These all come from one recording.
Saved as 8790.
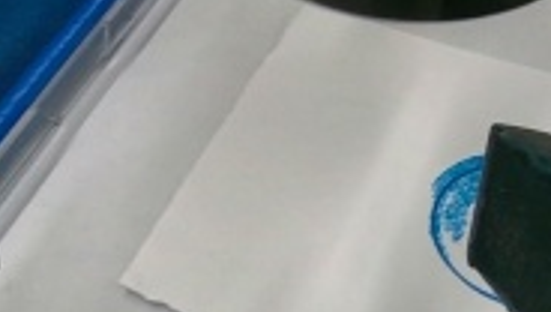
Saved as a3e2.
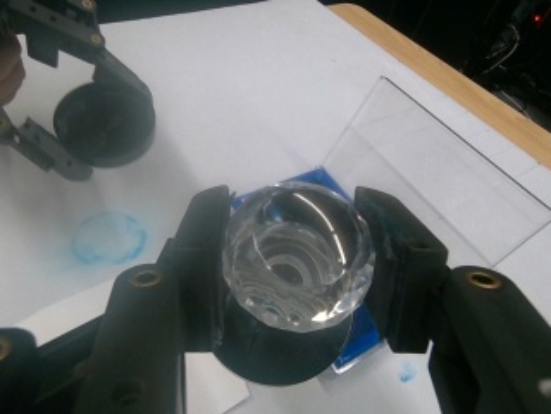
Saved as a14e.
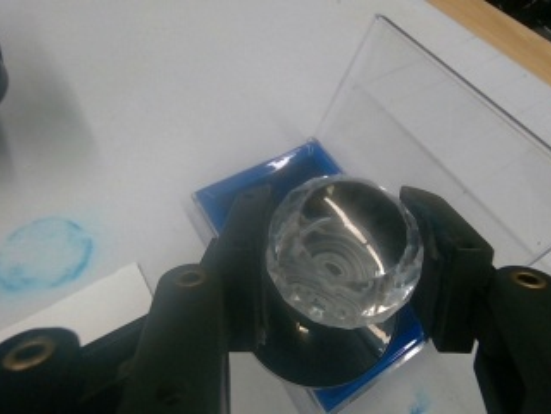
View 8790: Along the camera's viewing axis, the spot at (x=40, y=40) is 182 mm out.
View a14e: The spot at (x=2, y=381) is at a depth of 56 mm.
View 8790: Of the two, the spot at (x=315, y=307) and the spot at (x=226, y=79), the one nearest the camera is the spot at (x=315, y=307).
